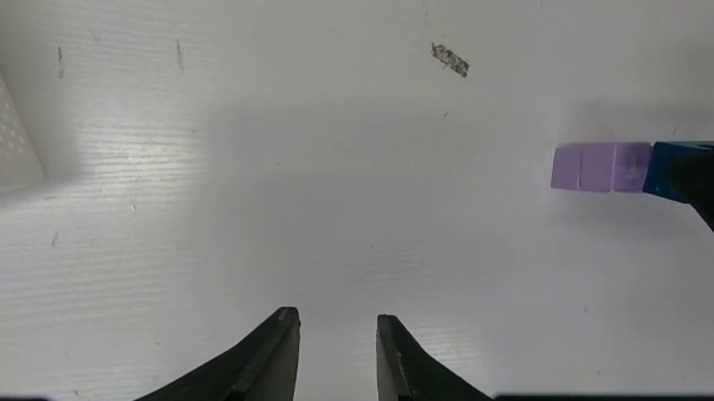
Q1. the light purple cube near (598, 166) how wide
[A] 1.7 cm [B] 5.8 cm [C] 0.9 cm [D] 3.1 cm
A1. [D] 3.1 cm

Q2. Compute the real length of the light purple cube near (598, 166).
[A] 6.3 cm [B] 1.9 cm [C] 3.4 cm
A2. [A] 6.3 cm

